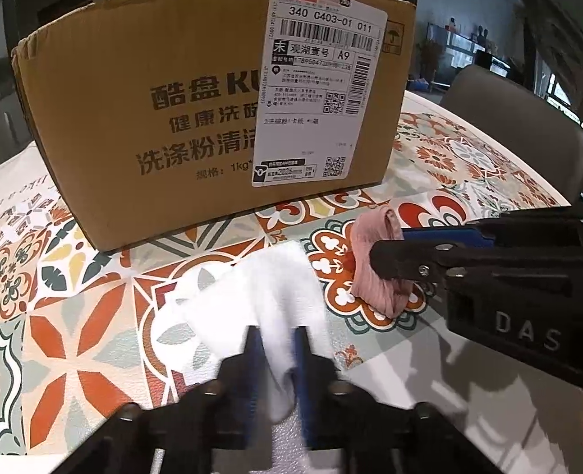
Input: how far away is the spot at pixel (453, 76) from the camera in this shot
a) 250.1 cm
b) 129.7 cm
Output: a
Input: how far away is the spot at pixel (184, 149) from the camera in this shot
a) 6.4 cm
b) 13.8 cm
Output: b
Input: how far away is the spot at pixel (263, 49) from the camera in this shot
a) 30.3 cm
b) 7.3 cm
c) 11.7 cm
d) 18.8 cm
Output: c
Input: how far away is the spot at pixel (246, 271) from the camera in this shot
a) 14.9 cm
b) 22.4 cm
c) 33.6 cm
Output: a
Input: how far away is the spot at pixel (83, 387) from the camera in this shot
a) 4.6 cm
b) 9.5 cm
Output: b
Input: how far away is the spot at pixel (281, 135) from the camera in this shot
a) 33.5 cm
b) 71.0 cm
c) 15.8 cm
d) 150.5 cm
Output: c
